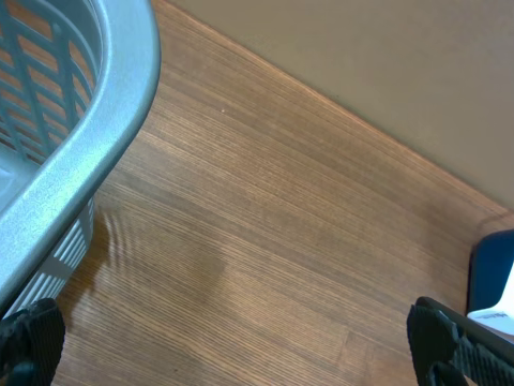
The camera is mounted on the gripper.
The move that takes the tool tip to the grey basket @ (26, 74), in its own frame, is 5 inches left, 2 inches up and 6 inches forward.
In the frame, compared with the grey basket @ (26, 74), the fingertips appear lower.
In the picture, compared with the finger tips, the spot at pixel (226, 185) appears higher.
